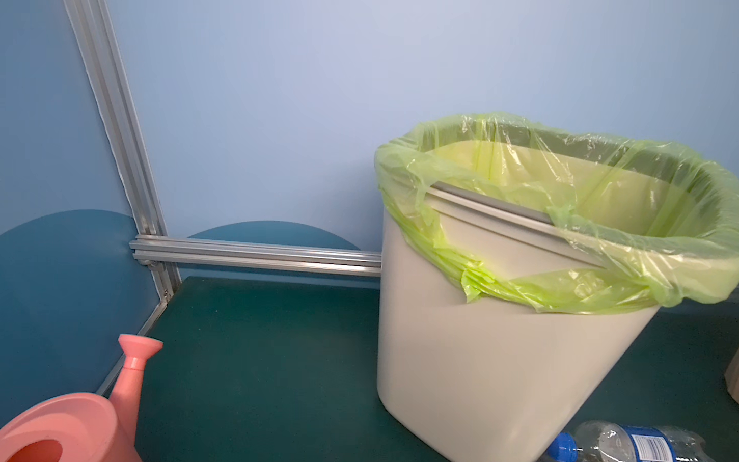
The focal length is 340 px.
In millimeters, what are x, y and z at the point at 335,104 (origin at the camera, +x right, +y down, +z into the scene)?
(-49, -158, 500)

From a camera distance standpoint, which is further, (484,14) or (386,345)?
(484,14)

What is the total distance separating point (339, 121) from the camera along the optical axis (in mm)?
510

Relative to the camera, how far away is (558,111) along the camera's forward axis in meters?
0.51

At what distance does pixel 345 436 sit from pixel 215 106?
0.45 metres

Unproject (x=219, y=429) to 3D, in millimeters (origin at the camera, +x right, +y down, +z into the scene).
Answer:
(-179, 220, 370)

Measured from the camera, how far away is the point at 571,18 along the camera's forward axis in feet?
1.53

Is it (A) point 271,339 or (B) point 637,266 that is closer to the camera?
(B) point 637,266

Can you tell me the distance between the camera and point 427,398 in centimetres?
34.5

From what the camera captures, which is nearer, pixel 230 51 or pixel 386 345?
pixel 386 345

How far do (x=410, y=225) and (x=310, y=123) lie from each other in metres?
0.30

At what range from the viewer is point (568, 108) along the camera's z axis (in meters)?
0.51

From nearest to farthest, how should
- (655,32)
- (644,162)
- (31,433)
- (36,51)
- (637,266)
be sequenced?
(637,266), (31,433), (644,162), (36,51), (655,32)

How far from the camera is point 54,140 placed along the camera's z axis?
40.1 centimetres

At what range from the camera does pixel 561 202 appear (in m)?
0.40

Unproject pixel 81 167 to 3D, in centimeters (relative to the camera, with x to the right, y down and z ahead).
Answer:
(-37.6, -7.6, 44.0)

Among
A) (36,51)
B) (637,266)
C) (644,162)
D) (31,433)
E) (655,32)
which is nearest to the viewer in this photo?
(637,266)

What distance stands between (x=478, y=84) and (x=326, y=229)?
0.962 ft

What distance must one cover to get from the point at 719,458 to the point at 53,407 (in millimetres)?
743

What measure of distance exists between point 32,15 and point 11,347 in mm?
332

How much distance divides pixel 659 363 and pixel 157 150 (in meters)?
0.85

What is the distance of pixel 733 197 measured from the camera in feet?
0.89

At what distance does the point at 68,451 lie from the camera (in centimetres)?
22.9
